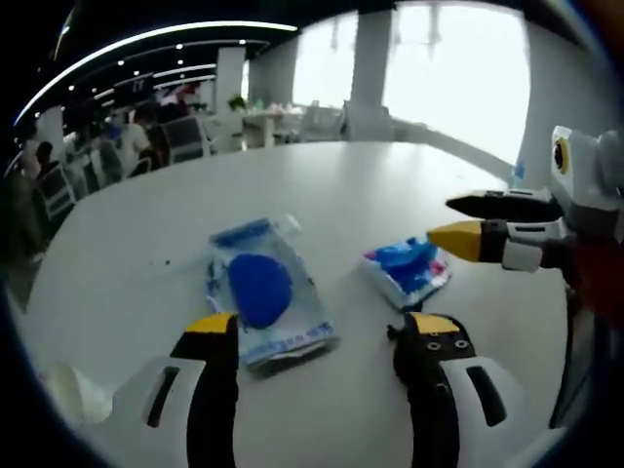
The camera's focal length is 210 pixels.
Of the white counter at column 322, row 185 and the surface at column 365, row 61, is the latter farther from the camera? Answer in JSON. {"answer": true}
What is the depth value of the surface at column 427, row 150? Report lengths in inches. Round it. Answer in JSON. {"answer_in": 51}
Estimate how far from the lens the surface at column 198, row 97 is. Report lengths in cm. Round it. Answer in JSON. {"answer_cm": 394}
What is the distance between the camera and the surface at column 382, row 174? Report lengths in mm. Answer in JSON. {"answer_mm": 659}
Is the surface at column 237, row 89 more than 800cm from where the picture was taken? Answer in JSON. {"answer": false}
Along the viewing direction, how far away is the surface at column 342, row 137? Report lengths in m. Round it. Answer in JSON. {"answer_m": 2.18}
